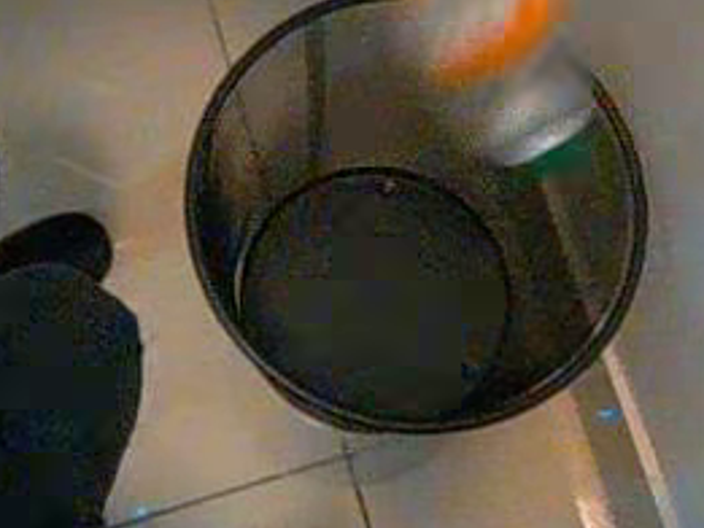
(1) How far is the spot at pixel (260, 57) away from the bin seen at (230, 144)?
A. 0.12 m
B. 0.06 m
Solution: B
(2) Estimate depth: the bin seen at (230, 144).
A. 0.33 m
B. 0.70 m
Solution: B
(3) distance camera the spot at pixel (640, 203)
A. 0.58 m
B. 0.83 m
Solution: A
